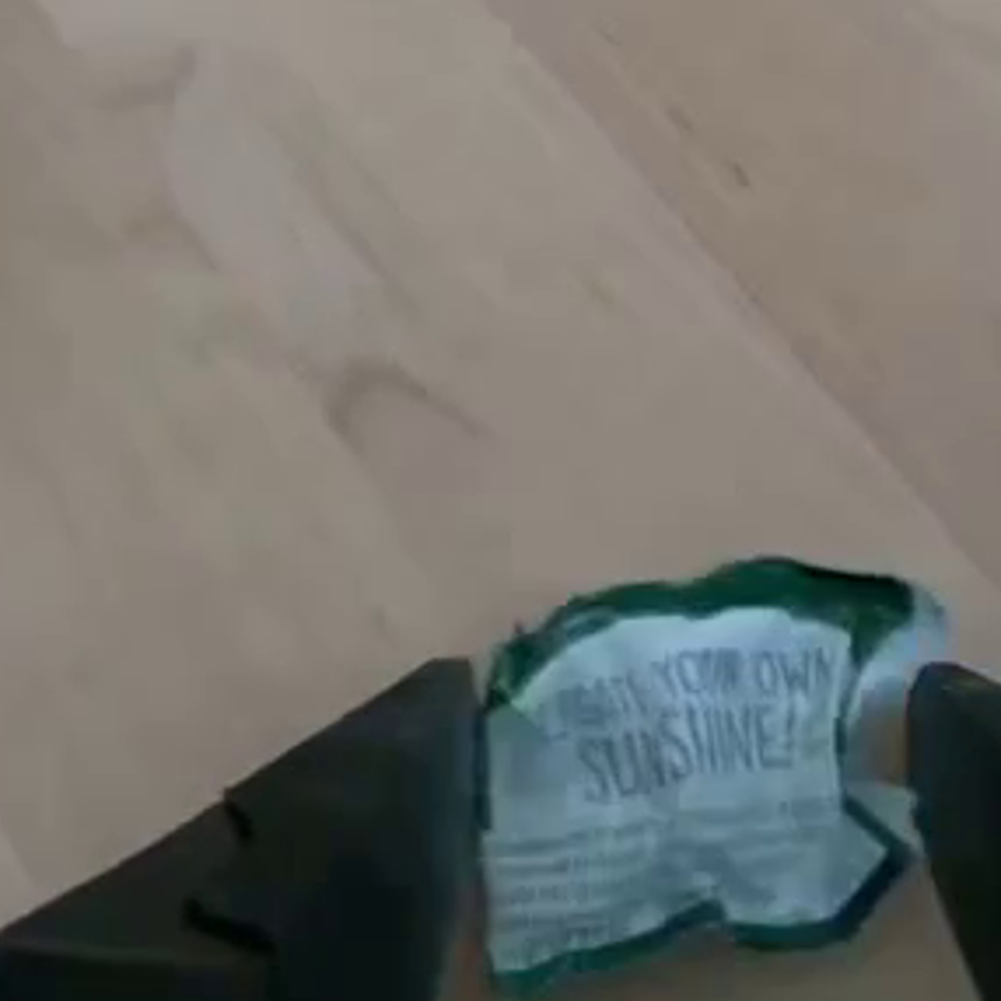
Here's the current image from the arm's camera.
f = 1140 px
**Question:** Find the depth of the crumpled green-white paper sachet near (694,768).
**Answer:** 9.1 centimeters

**Question:** How wide is the crumpled green-white paper sachet near (694,768) where the fingers would close on it?
**Answer:** 3.7 centimeters

